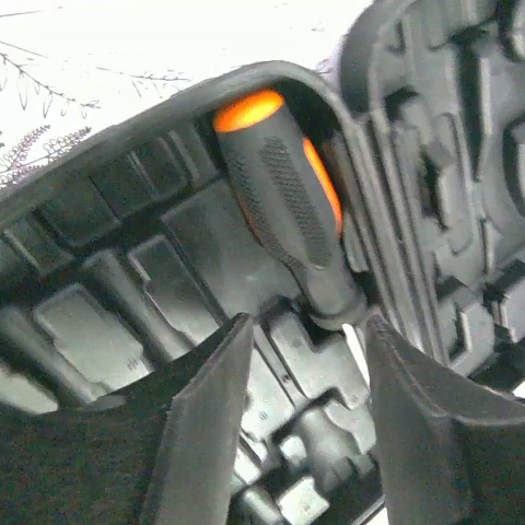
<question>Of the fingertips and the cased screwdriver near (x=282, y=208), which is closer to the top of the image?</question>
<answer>the cased screwdriver near (x=282, y=208)</answer>
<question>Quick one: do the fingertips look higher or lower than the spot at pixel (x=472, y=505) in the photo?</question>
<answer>higher</answer>
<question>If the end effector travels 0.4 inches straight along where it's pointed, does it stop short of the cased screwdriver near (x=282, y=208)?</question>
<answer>yes</answer>
